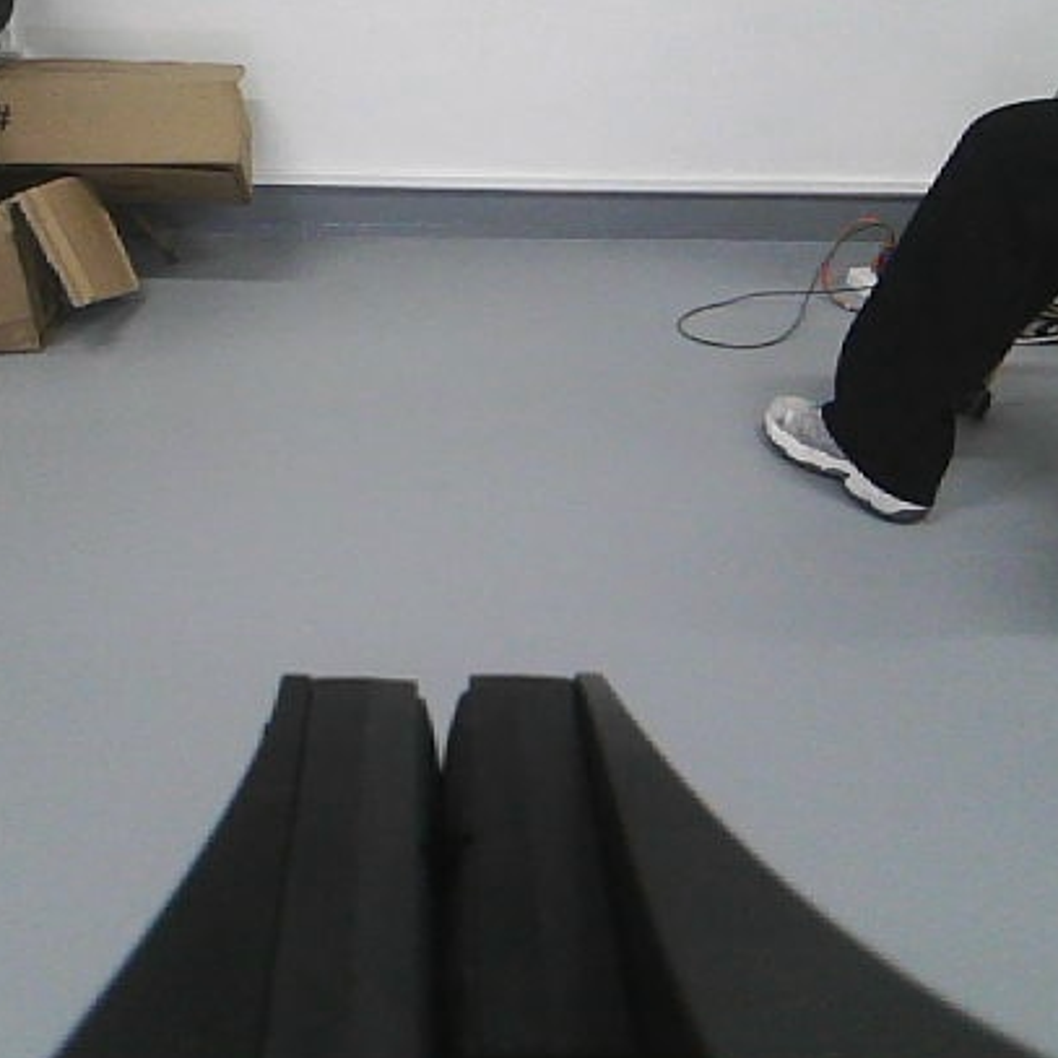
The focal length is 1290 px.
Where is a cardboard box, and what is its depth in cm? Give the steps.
Location: (149, 131)
Edge pixels: (103, 61), (103, 198)
Size in the image = 198 - 61 = 137 px
Physical size: about 25.6 cm
Distance = focal length * physical size / size in the image = 1290 * 25.6 / 137 = 241.1 cm
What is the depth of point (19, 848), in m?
1.270
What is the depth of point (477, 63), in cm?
253.0
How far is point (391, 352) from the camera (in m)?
2.253
